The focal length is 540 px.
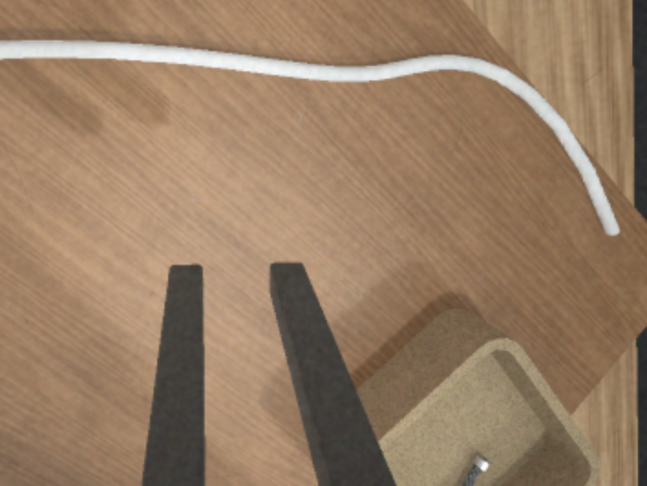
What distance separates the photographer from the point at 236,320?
0.873 ft

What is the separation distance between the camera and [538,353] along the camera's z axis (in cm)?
35.5

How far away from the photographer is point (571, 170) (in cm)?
32.3

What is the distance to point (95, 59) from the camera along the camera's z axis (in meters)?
0.198

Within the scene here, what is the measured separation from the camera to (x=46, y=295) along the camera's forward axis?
0.728 feet

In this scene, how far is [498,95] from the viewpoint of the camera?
0.944 ft

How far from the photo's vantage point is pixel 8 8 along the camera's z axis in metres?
0.178

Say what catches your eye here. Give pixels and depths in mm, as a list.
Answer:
- bolt (470, 479): 352 mm
- tray (477, 422): 348 mm
